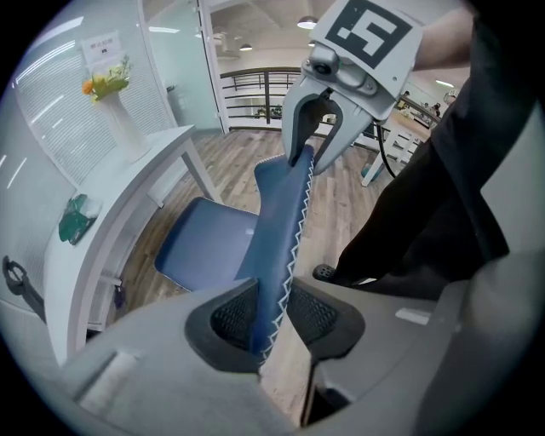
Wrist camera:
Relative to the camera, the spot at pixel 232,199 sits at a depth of 1.16 m.
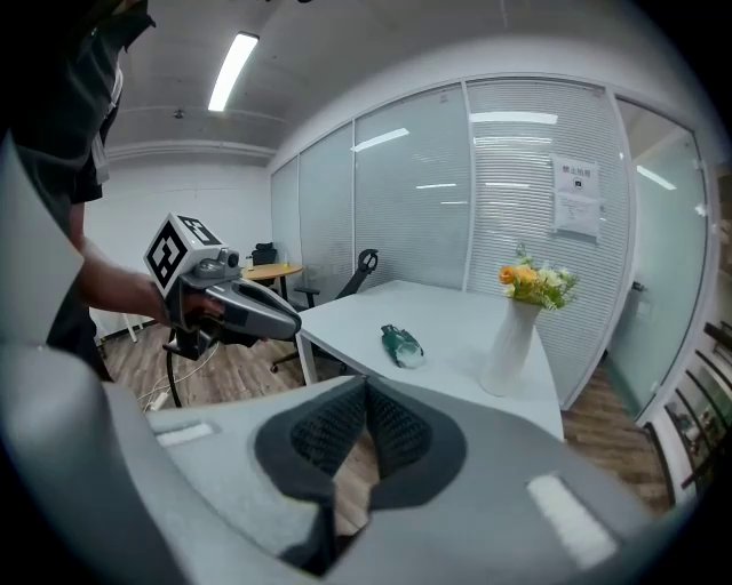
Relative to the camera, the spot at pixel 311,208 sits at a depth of 2.08 m.
